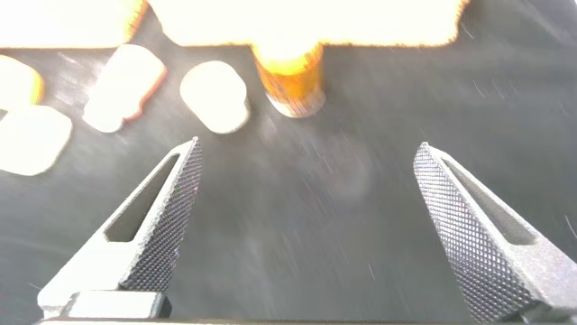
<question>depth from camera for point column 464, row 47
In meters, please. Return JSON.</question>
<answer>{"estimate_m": 0.348}</answer>
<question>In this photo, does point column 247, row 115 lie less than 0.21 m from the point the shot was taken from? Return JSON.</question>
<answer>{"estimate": false}</answer>
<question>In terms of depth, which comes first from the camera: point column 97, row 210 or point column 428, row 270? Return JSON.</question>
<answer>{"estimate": "point column 428, row 270"}</answer>
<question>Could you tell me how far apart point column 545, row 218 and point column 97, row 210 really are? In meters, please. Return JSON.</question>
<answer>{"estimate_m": 0.448}</answer>
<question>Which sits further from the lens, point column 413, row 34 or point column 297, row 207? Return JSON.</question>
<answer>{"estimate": "point column 413, row 34"}</answer>
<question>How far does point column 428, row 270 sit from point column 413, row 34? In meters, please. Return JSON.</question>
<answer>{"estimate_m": 0.267}</answer>
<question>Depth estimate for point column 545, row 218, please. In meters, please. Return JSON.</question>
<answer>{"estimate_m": 0.252}</answer>
